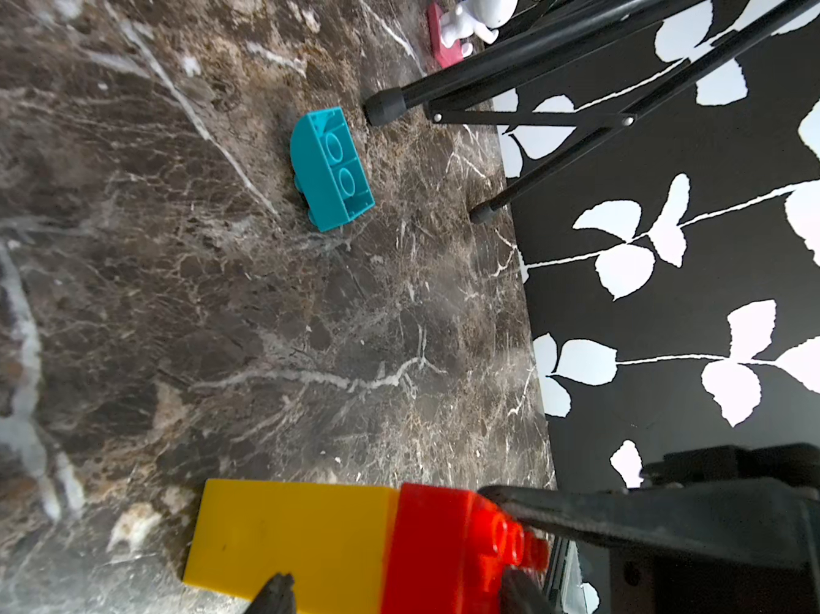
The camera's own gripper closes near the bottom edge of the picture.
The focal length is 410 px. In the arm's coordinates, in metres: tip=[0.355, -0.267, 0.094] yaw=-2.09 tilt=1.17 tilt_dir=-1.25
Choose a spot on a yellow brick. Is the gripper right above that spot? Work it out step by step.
Yellow brick: pixel (294, 546)
Spot straight below the gripper: (389, 589)
Offset right in the image ≈ 0.000 m
Offset up in the image ≈ 0.007 m
Image right, in the arm's axes = (cos(yaw), sin(yaw)) = (cos(-2.09), sin(-2.09)) = (-0.496, -0.868)
Image up, in the arm's axes = (-sin(yaw), cos(yaw)) = (0.868, -0.496)
Move = offset right × image right + offset up × image up = 0.000 × (-0.496, -0.868) + 0.007 × (0.868, -0.496) = (0.006, -0.003) m
New position = tip + move = (0.355, -0.267) + (0.006, -0.003) = (0.361, -0.270) m
Distance to move = √(0.006² + (-0.003)²) = 0.007 m
Lined up (within 0.02 m)? 0.007 < 0.02, so yes
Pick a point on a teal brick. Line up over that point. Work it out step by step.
Teal brick: pixel (331, 169)
Spot straight below the gripper: (389, 589)
Offset right in the image ≈ 0.044 m (as if seen from straight overhead; perspective puts the point's pixel left of the landing spot)
Offset up in the image ≈ 0.168 m
Image right, in the arm's axes = (cos(yaw), sin(yaw)) = (cos(-2.09), sin(-2.09)) = (-0.496, -0.868)
Image up, in the arm's axes = (-sin(yaw), cos(yaw)) = (0.868, -0.496)
Move = offset right × image right + offset up × image up = 0.044 × (-0.496, -0.868) + 0.168 × (0.868, -0.496) = (0.124, -0.122) m
New position = tip + move = (0.355, -0.267) + (0.124, -0.122) = (0.479, -0.389) m
Distance to move = √(0.124² + (-0.122)²) = 0.174 m
Already lined up (within 0.02 m)? 0.174 ≥ 0.02, so no
